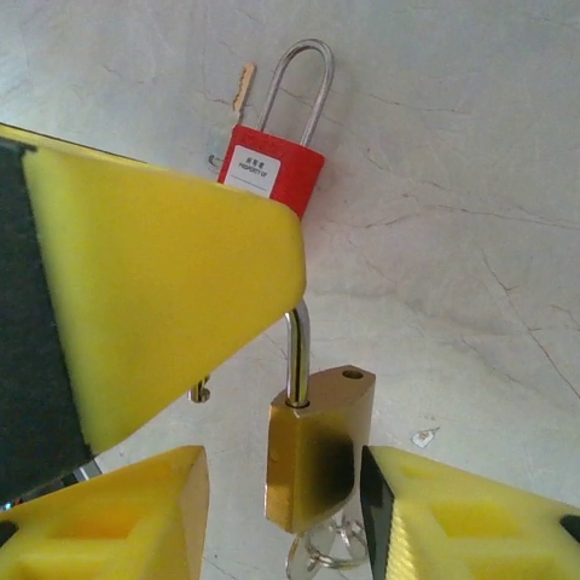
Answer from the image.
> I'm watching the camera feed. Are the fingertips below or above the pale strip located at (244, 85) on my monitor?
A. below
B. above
A
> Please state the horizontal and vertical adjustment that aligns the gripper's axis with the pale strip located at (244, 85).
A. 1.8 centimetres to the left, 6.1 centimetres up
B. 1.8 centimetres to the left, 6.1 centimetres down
A
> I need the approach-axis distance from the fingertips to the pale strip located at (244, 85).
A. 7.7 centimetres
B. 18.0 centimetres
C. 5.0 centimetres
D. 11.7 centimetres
B
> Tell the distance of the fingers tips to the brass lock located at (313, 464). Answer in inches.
0.3 inches
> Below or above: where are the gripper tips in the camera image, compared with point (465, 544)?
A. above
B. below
A
